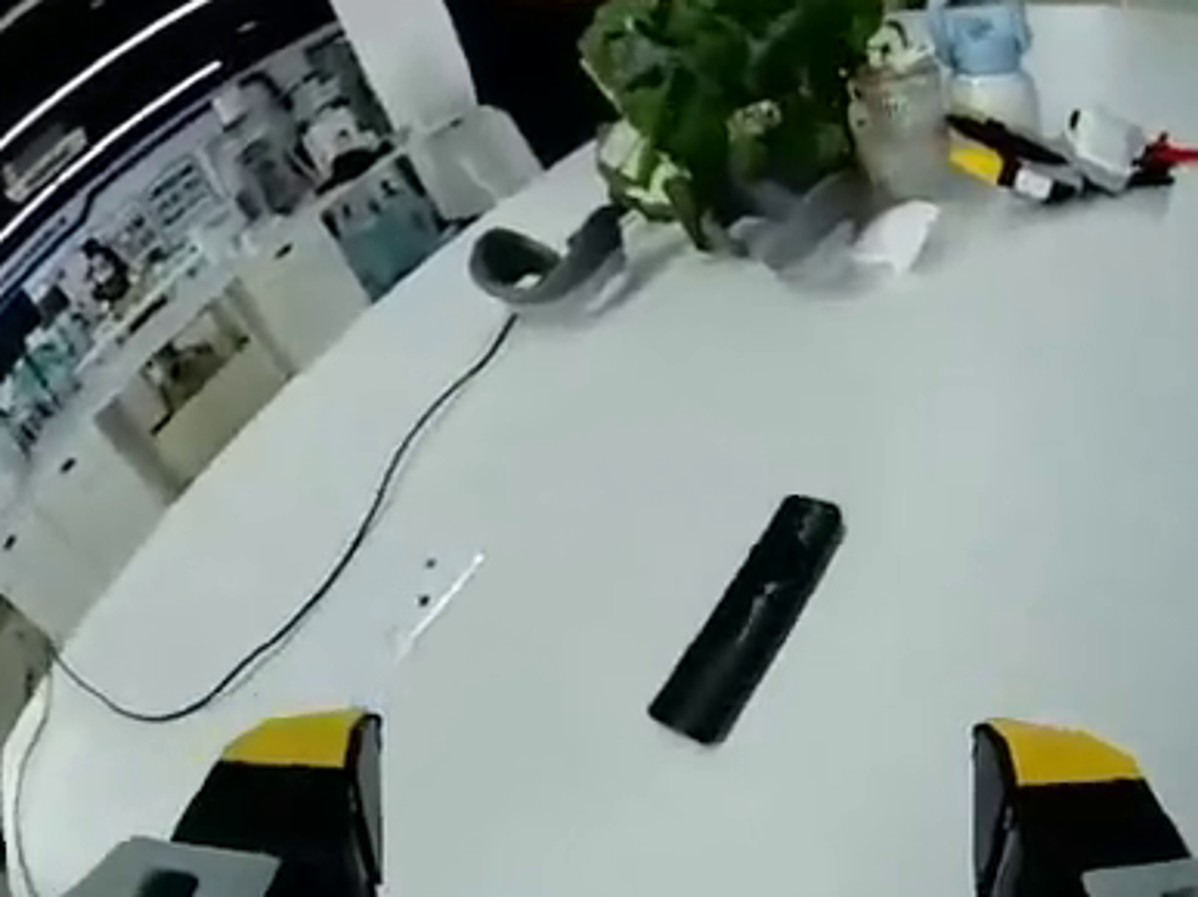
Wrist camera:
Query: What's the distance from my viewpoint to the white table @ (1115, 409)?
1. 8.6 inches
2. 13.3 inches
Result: 2. 13.3 inches
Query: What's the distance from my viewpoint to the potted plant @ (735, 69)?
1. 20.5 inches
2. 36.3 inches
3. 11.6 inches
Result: 1. 20.5 inches
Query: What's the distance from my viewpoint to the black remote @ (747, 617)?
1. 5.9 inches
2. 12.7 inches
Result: 2. 12.7 inches
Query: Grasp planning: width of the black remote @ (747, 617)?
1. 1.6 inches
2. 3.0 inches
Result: 1. 1.6 inches
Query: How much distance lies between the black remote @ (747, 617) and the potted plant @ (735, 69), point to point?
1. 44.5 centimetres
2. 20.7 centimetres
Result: 1. 44.5 centimetres
